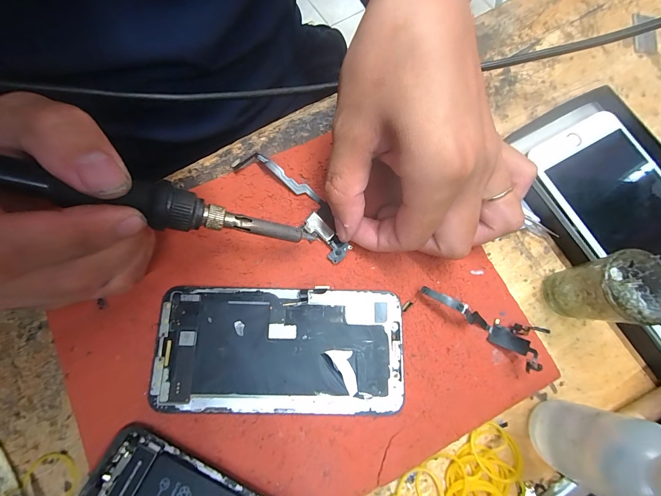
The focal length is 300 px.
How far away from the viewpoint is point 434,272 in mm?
189

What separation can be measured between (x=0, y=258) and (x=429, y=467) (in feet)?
0.691

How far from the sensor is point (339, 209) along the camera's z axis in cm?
16.4

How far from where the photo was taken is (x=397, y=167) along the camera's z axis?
0.142 metres

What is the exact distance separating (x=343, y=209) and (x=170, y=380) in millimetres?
135

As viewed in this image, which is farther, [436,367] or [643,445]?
[436,367]

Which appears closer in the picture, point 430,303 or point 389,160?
point 389,160

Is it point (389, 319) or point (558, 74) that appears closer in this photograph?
point (389, 319)

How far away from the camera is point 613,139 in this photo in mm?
212

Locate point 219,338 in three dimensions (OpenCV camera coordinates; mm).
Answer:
(-64, 52, 173)

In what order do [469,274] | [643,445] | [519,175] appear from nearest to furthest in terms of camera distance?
[643,445], [519,175], [469,274]

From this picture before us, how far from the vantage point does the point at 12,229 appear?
0.097 meters

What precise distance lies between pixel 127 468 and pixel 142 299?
3.38 inches

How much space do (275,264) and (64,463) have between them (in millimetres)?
154

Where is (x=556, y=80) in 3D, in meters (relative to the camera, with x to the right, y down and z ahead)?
(0.175, -0.129, 0.231)

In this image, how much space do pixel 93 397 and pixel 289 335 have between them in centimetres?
11.2

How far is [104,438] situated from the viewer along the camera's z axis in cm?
16.1

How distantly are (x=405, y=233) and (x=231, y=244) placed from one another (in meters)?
0.107

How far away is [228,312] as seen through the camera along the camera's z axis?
0.177 metres

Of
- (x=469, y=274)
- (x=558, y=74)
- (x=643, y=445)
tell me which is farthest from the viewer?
(x=558, y=74)

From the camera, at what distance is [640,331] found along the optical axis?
6.97 inches

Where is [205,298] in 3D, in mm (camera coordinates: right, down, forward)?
(-74, 30, 178)

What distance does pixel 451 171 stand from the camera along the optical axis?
0.129 metres
